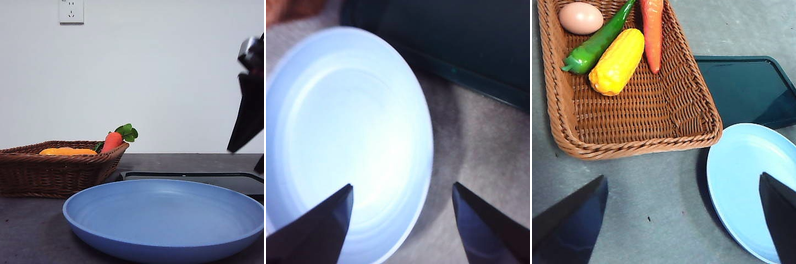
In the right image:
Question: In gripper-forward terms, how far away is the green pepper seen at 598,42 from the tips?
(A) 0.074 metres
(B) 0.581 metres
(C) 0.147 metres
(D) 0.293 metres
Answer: D

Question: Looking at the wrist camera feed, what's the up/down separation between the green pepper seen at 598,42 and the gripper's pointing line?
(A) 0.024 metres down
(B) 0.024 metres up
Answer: B

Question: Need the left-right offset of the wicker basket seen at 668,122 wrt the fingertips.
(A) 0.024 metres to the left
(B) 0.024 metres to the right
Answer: A

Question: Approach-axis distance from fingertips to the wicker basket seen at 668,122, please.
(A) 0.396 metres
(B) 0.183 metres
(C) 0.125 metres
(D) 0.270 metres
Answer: D

